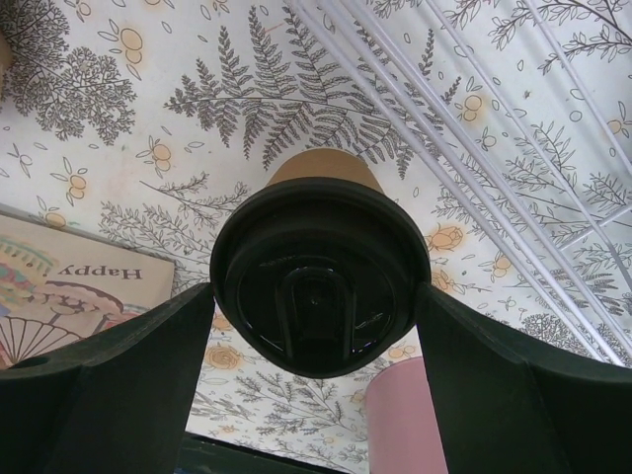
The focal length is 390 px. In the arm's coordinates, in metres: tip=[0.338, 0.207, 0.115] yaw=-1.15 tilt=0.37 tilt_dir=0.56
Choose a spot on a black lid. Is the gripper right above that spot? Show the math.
Black lid: pixel (319, 262)
Where the gripper would land: (312, 291)
Error right in the picture ≈ 0.002 m
Error up in the picture ≈ 0.015 m
Picture right, in the arm's axes = (cos(yaw), sin(yaw)) = (cos(-1.15), sin(-1.15)) = (0.408, -0.913)
Picture up, in the arm's axes = (-sin(yaw), cos(yaw)) = (0.913, 0.408)
Move = error right * picture right + error up * picture up = 0.002 * (0.408, -0.913) + 0.015 * (0.913, 0.408) = (0.015, 0.004) m
Target = tip + move = (0.338, 0.207) + (0.015, 0.004) = (0.353, 0.211) m
Length of the move = sqrt(0.015^2 + 0.004^2) = 0.016 m
Lined up (within 0.02 m)? 0.016 < 0.02, so yes
